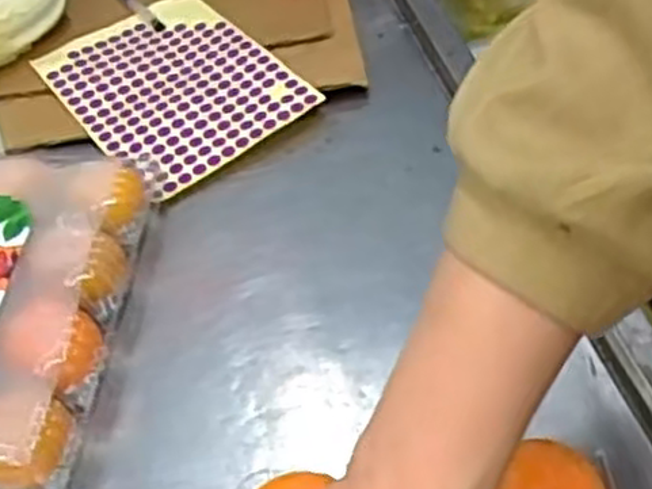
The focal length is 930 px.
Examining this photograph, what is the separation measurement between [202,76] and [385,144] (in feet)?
0.47

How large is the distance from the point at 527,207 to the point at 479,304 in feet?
0.11

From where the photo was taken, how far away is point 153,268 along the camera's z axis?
0.55 metres

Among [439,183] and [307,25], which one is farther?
[307,25]

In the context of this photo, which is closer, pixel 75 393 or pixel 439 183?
pixel 75 393

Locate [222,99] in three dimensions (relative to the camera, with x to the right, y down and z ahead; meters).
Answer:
(-0.069, -0.097, 0.624)

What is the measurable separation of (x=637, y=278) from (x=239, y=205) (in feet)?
1.05

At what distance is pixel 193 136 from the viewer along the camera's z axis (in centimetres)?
60.6

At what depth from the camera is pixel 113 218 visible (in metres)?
0.53

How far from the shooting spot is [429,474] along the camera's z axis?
0.944 ft

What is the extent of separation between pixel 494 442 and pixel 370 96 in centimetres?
37.0

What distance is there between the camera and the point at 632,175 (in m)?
0.28

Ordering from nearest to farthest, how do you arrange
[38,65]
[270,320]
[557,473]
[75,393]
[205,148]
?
[557,473] → [75,393] → [270,320] → [205,148] → [38,65]

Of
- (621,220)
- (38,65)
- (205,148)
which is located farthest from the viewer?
(38,65)

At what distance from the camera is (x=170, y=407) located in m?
0.48

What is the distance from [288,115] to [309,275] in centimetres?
12.3

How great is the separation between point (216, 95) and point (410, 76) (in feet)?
0.43

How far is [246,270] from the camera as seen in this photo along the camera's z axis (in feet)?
1.77

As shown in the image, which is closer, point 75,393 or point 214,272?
point 75,393

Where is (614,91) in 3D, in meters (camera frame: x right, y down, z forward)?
(0.089, -0.047, 0.291)

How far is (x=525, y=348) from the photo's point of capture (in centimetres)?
29.3

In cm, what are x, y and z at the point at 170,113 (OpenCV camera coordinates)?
(-10.4, -8.8, 62.4)

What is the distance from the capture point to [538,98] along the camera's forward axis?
0.30 m
